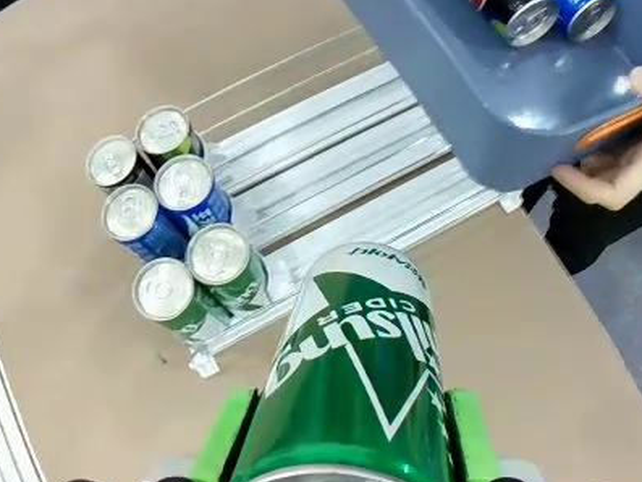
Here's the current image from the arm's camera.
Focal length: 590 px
Find the depth of pixel column 238, row 154. (Unit: centimeters) Number only.
64.4
What's farther from the viewpoint: pixel column 574, row 146 or pixel column 185, row 97?
pixel column 185, row 97
Find the real distance, not the image one, between pixel column 574, row 146 and pixel column 162, row 4. (Unit: centimeters) Number only.
61.7
In this image, is pixel column 295, row 5 over 49 centimetres away from the camera? Return a boolean.
True
What depth would a depth sensor at the camera report for pixel column 39, row 67? (Unit: centimeters) Number only.
73.0
Distance, pixel column 249, row 319 to pixel column 295, row 5? (Unit: centimeters) Number only.
41.1
